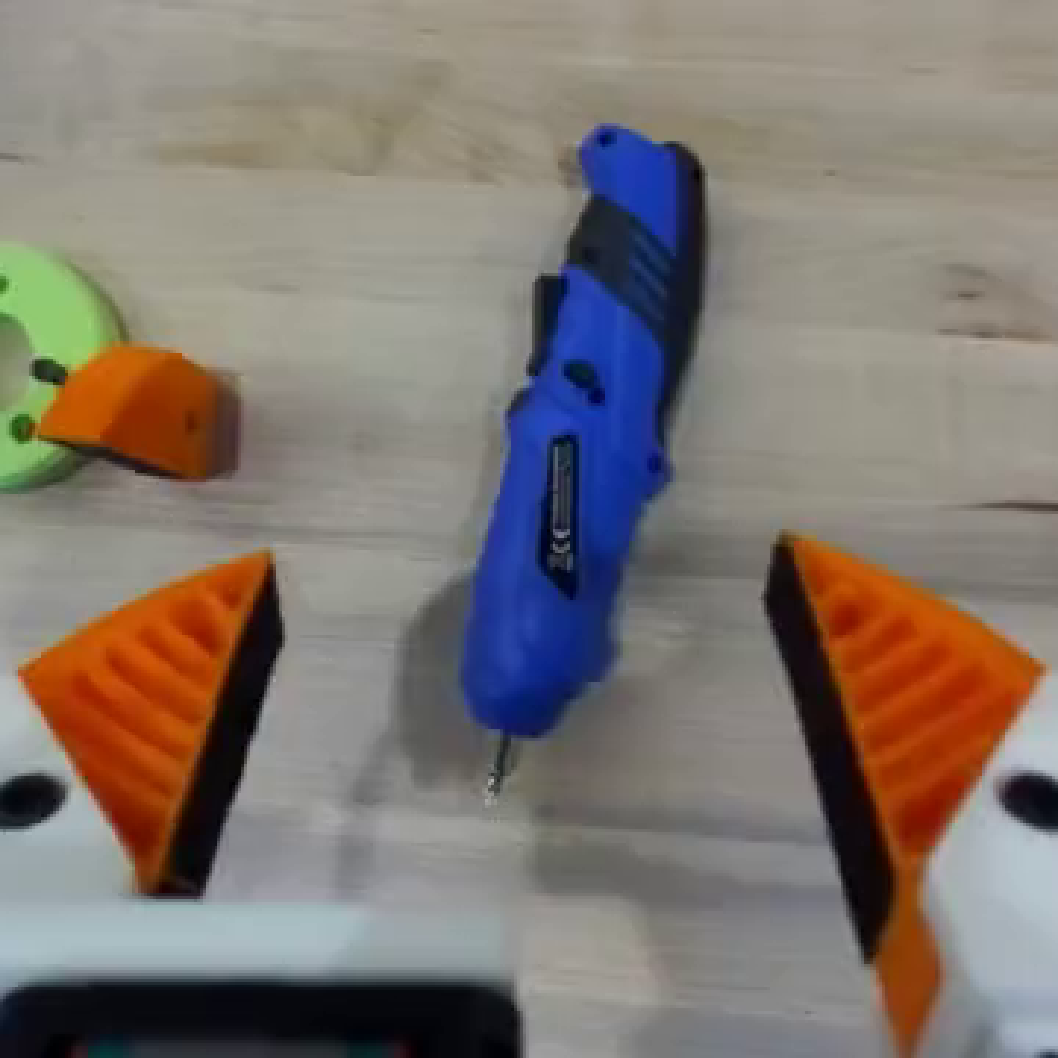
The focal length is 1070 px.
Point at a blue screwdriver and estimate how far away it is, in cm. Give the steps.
Position in the image: (621, 304)
Endpoints: (527, 736), (652, 141)
Apparent span = √((652 − 527)² + (736 − 141)²) = 608 px
Actual span ≈ 20.0 cm
Depth = focal length × actual span / apparent span = 1070 × 20.0 / 608 = 35.2 cm
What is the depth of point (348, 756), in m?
0.378
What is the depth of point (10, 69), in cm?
40.8
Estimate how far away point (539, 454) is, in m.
0.343
